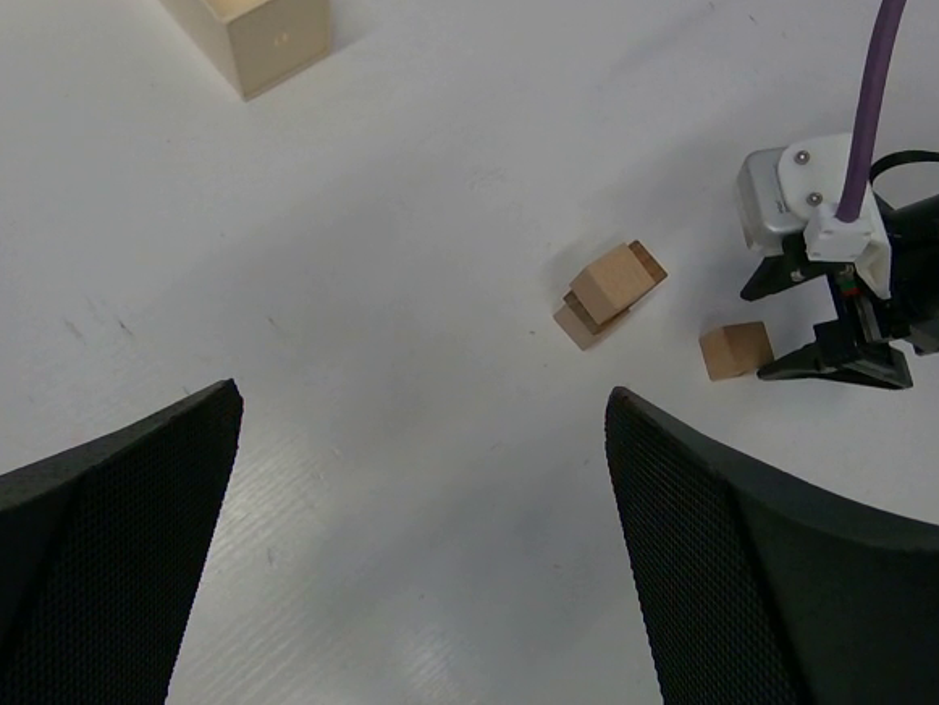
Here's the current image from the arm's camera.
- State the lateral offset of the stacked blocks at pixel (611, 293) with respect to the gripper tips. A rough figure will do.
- Approximately 10cm right.
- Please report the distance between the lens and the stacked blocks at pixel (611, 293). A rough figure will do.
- It's about 34cm away.
